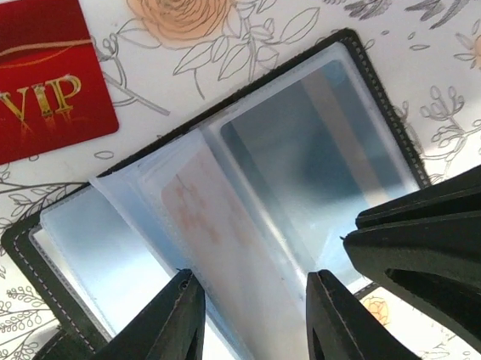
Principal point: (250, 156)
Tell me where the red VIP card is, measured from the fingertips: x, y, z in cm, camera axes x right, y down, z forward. (-9.1, -5.5, 3.5)
